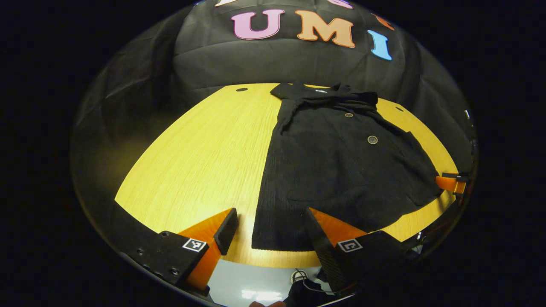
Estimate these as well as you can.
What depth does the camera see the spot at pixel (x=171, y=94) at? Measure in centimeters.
61.2 centimeters
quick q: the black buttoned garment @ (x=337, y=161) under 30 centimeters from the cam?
Yes
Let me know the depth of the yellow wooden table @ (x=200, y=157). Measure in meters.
0.203 meters
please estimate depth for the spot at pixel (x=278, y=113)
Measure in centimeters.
30.6 centimeters
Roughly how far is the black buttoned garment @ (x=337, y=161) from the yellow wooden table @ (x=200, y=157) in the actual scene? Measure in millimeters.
213 millimeters
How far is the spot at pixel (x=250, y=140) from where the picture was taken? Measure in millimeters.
233 millimeters
